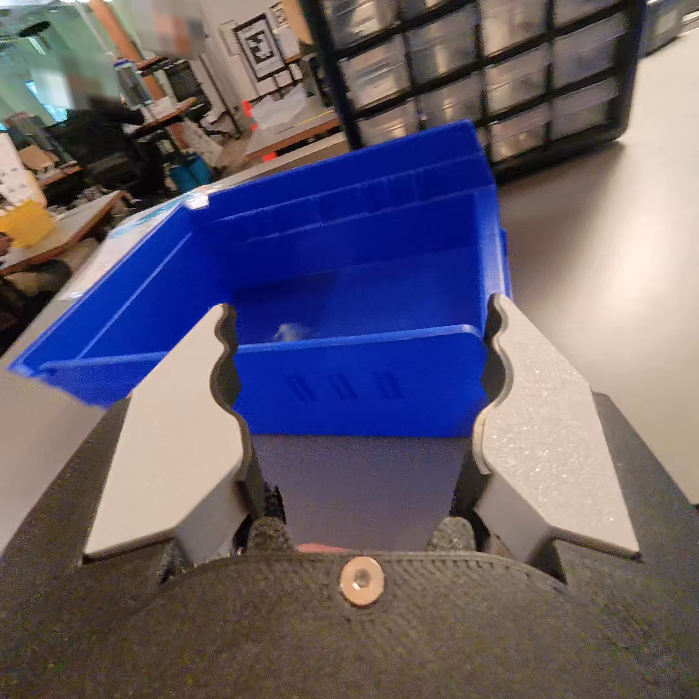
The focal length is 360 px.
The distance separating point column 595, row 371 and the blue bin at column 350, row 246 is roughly 22.6cm.
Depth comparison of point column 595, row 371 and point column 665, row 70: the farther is point column 665, row 70.
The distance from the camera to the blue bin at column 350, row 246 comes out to 34.2cm.
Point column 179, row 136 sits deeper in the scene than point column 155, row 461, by 415.4cm.
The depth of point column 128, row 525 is 6.3cm.
